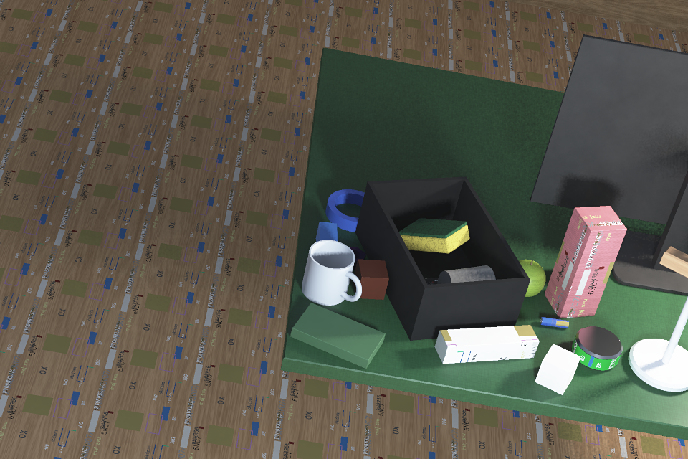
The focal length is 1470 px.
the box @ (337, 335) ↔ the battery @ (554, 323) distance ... 41 cm
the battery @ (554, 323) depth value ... 263 cm
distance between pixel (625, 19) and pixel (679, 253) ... 315 cm
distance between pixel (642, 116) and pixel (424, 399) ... 114 cm
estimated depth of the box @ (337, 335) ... 248 cm
